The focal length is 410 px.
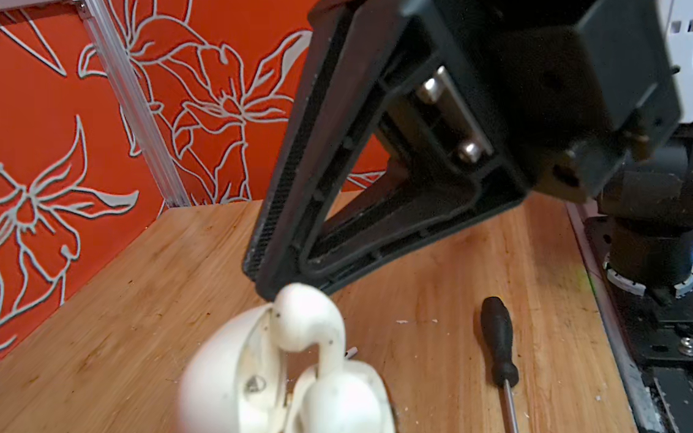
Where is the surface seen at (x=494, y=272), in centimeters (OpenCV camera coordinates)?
(16.2, 5.8, 45.5)

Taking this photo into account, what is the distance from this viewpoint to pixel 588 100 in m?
0.093

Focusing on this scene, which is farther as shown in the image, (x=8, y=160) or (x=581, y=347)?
(x=8, y=160)

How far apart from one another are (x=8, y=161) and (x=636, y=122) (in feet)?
2.474

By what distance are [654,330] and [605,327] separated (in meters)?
0.035

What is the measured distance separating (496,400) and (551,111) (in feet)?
0.939

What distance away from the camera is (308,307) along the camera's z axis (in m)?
0.090

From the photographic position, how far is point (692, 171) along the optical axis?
304 millimetres

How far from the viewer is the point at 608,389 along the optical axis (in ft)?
1.039

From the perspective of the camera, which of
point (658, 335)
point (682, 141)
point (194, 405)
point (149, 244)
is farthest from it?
point (149, 244)

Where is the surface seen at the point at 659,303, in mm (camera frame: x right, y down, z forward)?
(270, 71, 361)

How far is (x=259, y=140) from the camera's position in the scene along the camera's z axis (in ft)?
2.605

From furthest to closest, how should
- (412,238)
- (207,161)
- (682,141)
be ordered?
(207,161) > (682,141) > (412,238)

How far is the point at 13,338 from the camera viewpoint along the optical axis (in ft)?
1.907

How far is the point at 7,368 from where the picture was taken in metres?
0.514

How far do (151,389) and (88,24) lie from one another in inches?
24.86

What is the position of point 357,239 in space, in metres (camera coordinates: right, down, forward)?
(0.003, 0.006, 0.124)

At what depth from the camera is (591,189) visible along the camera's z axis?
0.344 feet

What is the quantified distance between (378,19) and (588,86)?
0.159 feet

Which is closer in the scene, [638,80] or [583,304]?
[638,80]

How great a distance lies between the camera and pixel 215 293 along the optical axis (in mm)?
547

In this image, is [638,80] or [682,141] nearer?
[638,80]

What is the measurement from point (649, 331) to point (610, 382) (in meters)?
0.062
